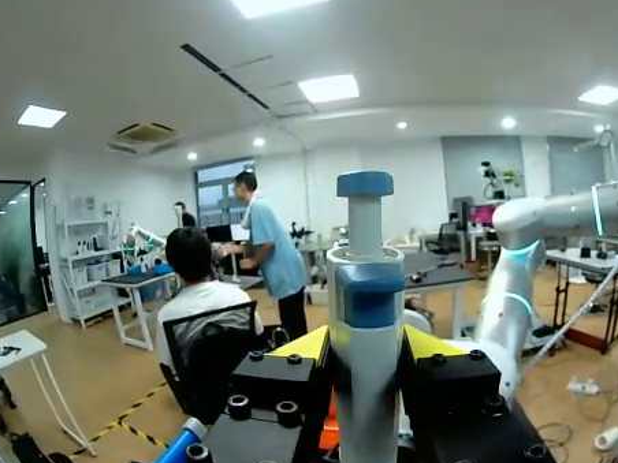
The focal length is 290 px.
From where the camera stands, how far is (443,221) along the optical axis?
4956mm

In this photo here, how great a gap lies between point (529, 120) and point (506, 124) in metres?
0.461

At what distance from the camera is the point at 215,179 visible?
237.90 inches

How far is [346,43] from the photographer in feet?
6.672

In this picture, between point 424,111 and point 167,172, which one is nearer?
point 424,111

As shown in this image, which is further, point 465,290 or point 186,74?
point 465,290

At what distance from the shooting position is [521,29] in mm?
1432

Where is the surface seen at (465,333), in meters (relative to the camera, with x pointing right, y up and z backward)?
(1.256, -0.875, -2.044)

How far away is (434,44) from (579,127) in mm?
4196

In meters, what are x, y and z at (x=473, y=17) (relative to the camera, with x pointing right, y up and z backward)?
(1.139, 1.619, -1.456)

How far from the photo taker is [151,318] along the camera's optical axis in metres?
3.544

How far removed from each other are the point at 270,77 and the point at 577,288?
179.64 inches

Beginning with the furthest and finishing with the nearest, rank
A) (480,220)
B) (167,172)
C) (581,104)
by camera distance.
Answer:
(167,172) > (480,220) > (581,104)

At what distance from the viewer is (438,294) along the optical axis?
3.597 m

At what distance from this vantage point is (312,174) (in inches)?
211.71

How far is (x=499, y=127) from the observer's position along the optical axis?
159.79 inches

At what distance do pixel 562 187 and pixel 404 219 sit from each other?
3540 mm
